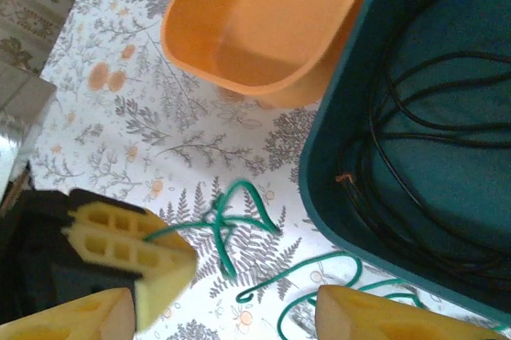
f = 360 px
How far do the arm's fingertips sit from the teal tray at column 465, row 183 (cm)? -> 20 centimeters
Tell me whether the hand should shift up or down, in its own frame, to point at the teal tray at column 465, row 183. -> down
